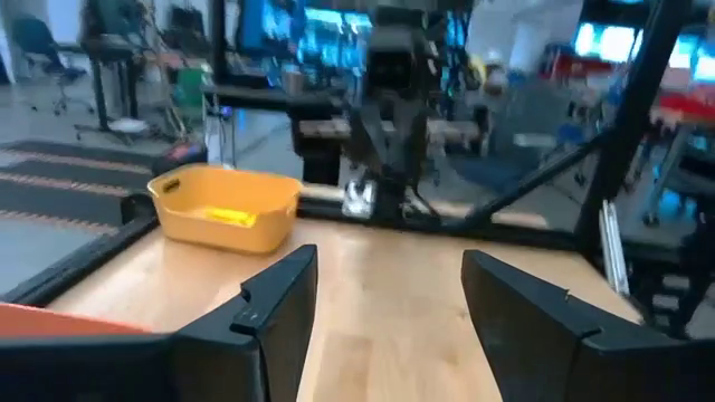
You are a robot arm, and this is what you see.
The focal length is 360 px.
I want to know how far the point at (273, 245) is from the camera. Tell me briefly. Answer: Its depth is about 521 millimetres.
is the point at (294, 314) further away than 37 millimetres from cam
True or false? Answer: True
Give me the depth of the point at (455, 334). Tell me briefly. Answer: Somewhere near 416 millimetres.
Of the point at (368, 152) and the point at (506, 332), which sits deeper in the scene? Tell me briefly. Answer: The point at (368, 152).
